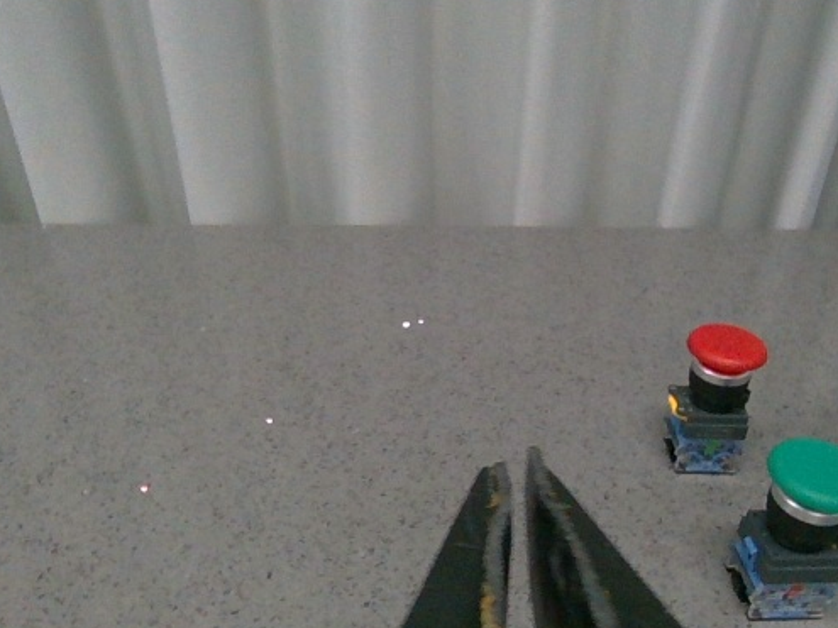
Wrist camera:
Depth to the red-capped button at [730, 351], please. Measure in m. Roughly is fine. 0.33 m
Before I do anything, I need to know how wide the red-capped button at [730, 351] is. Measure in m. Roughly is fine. 0.04 m
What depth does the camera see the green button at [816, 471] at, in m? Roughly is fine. 0.26 m
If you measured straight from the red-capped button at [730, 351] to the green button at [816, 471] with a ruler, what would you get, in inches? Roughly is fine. 3 in
